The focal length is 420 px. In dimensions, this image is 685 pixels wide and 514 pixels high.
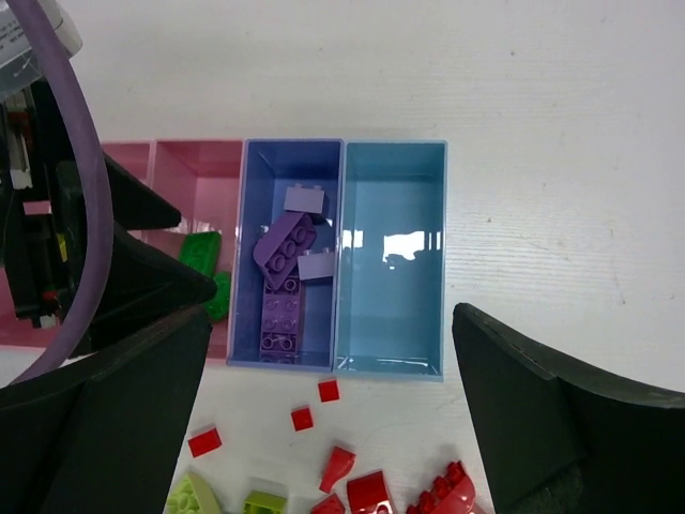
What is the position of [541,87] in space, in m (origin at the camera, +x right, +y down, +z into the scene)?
(0.172, -0.151, 0.367)

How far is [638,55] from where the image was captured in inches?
14.20

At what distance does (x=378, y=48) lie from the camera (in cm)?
38.9

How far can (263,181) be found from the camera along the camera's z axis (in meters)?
0.351

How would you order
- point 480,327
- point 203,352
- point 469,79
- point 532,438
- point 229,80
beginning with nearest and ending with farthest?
point 532,438 → point 480,327 → point 203,352 → point 469,79 → point 229,80

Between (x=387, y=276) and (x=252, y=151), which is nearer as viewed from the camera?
(x=252, y=151)

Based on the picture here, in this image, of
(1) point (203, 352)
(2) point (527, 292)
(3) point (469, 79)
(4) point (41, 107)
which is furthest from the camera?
(3) point (469, 79)

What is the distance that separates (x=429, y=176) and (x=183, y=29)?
0.285m

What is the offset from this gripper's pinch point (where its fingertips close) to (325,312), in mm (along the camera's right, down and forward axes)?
(-11, 25, 213)

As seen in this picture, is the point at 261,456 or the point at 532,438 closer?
the point at 532,438

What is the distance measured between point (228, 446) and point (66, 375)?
308 millimetres

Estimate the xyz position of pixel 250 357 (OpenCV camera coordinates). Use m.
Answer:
(-0.069, 0.072, 0.313)

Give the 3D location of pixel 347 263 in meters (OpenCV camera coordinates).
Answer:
(0.002, 0.003, 0.335)

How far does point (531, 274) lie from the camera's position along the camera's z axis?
0.349 meters

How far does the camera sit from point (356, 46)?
39.2cm

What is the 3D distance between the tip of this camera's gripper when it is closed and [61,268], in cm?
14.0

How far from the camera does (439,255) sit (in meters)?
0.309

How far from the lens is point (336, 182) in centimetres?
37.5

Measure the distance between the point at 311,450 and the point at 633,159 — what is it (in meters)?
0.364

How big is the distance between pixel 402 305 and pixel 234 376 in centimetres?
15.8

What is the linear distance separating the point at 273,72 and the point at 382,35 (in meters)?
0.107

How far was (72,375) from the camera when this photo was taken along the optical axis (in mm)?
87

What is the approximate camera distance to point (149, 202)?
0.287 meters

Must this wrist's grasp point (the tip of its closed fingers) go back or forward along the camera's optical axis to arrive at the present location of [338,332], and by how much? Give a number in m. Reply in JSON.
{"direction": "forward", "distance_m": 0.147}

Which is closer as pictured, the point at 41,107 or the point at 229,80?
the point at 41,107

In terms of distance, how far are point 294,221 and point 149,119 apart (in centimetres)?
19.6

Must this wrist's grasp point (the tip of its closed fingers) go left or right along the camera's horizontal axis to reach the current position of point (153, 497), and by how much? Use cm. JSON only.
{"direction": "left", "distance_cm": 4.3}
